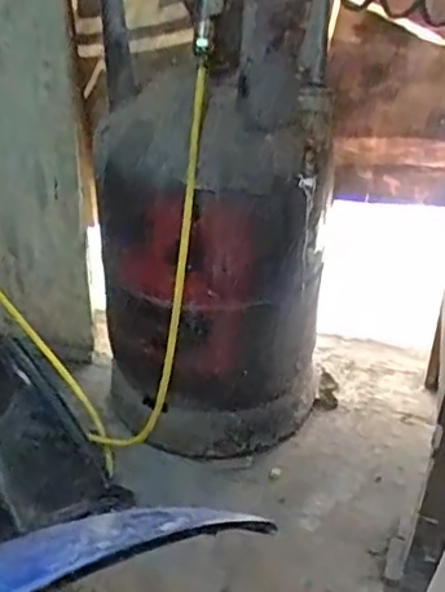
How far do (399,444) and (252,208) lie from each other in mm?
421

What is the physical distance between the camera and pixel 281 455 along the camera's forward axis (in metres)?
0.967

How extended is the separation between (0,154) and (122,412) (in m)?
0.409

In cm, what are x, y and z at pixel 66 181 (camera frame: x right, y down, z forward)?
(-22.7, -16.7, 104.4)

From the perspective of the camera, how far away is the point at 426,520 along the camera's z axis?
2.510ft

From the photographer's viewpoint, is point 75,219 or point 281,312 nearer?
point 281,312

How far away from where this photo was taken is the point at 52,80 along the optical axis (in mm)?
969

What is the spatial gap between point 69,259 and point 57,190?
0.113m

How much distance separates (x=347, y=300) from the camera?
3.886 ft

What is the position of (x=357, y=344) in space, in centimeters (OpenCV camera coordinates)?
(22.4, 8.0, 120.3)

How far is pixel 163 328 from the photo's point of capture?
0.863 meters

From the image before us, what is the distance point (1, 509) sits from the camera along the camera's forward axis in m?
0.856

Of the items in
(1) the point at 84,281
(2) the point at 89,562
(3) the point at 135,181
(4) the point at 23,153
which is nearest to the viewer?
(2) the point at 89,562

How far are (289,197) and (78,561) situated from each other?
1.408 ft

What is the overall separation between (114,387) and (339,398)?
1.089 feet

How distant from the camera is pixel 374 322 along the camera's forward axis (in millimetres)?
1195

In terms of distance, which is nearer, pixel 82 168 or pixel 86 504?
pixel 86 504

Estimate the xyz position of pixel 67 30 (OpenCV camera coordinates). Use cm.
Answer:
(-21.5, -36.9, 99.0)

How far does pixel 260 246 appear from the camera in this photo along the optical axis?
811 millimetres

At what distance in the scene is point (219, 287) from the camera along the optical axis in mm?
848

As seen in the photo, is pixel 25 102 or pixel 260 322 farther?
pixel 25 102

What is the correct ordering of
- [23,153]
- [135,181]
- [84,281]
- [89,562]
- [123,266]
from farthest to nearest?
[84,281], [23,153], [123,266], [135,181], [89,562]

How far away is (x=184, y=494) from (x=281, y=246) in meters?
0.361
